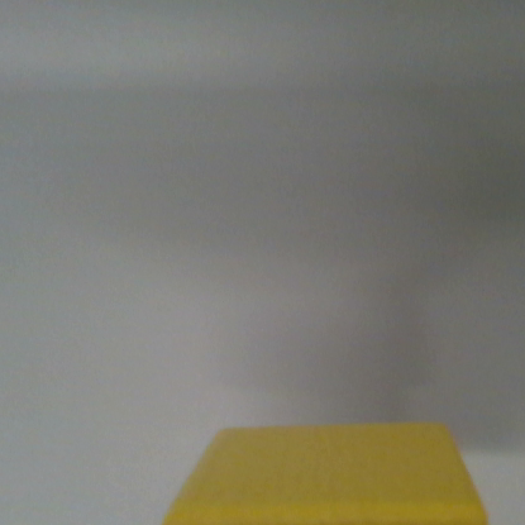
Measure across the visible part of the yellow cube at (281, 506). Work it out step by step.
True size ≈ 4.0 cm
Endpoints: (172, 506), (481, 506)
Size in pixels = 481 - 172 = 309 px
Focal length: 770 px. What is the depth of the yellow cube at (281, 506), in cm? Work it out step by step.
Distance = focal length * true size / size in pixels = 770 * 4.0 / 309 = 10.0 cm
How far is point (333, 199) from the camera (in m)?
0.180
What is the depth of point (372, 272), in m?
0.182
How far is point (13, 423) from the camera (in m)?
0.190
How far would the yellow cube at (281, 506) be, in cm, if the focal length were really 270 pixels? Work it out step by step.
Distance = focal length * true size / size in pixels = 270 * 4.0 / 309 = 3.5 cm
